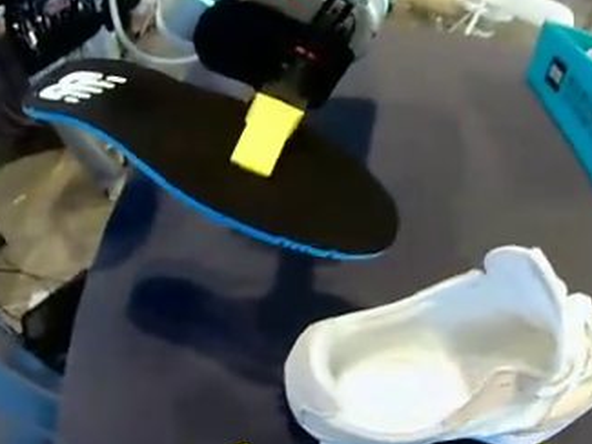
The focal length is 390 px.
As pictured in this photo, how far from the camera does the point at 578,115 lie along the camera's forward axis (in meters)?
0.451

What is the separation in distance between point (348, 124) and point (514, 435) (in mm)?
431

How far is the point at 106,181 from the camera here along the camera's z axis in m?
1.713

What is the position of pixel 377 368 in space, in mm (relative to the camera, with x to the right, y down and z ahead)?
(57, 105, 255)

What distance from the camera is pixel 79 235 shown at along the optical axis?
160.7 centimetres

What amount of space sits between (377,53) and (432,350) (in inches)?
24.12

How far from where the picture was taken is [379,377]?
256 millimetres

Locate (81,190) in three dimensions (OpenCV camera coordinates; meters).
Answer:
(-1.156, -0.234, 1.826)

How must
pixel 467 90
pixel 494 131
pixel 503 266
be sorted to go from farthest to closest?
pixel 467 90 → pixel 494 131 → pixel 503 266

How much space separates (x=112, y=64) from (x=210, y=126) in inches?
3.79

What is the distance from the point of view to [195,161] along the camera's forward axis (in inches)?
7.16

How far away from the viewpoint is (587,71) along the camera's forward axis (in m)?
0.419

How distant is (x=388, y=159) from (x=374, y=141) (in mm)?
42

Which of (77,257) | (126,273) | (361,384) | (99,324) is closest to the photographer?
(361,384)

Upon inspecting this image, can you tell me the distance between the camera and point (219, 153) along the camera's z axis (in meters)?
0.190

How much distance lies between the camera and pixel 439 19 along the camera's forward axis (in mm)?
1902

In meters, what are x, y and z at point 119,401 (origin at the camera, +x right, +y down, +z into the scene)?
(-0.169, 0.145, 0.295)

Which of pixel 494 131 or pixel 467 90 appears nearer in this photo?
pixel 494 131

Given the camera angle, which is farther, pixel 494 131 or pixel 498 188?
pixel 494 131

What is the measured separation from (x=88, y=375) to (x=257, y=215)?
273mm

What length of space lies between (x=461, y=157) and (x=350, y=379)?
0.336m

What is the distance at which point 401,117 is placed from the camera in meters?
0.526

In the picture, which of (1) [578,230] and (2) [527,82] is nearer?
(1) [578,230]
